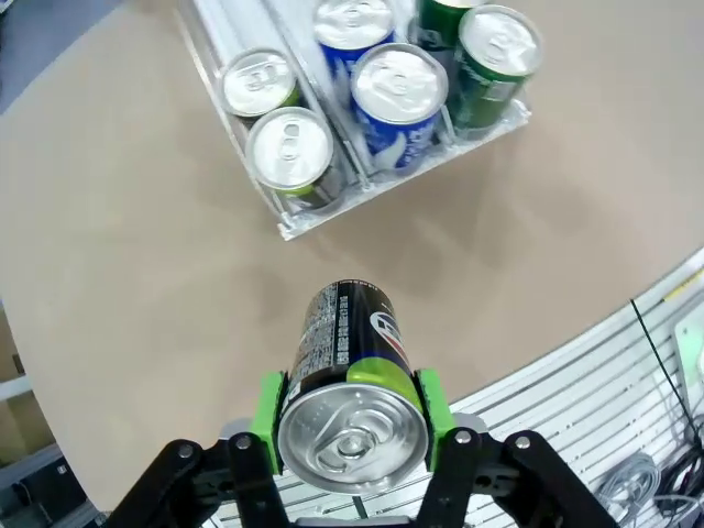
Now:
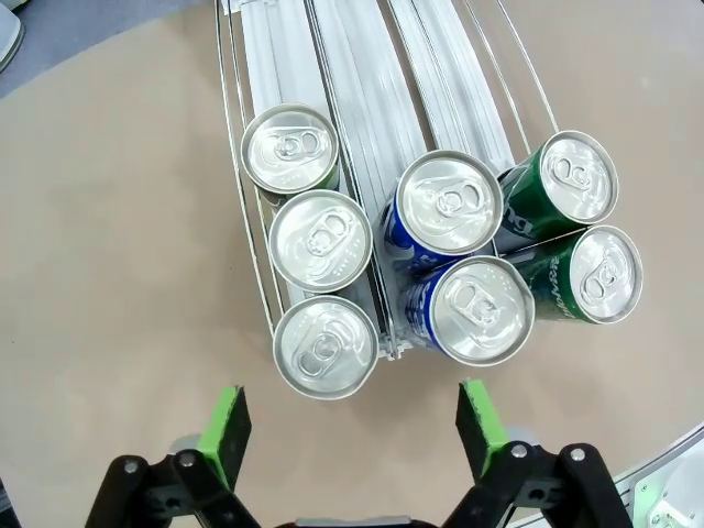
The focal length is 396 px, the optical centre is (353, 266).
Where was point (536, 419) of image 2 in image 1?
[531, 237]
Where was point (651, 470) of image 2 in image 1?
[687, 311]
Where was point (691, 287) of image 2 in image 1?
[655, 100]
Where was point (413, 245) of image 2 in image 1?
[336, 58]
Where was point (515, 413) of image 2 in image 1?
[507, 233]
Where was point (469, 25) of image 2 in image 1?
out of view
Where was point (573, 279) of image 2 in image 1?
[473, 50]
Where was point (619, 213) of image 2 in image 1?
[557, 44]
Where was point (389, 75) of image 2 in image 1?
out of view
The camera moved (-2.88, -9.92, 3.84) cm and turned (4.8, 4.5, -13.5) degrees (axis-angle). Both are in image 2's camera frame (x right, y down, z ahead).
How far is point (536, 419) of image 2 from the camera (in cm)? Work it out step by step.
Same point in image 1: (531, 237)
Lens distortion: too large to triangulate
Estimated depth ≈ 30.9 cm
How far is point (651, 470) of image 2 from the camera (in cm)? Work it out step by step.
Same point in image 1: (687, 311)
Lens distortion: too large to triangulate
Estimated depth ≈ 42.8 cm
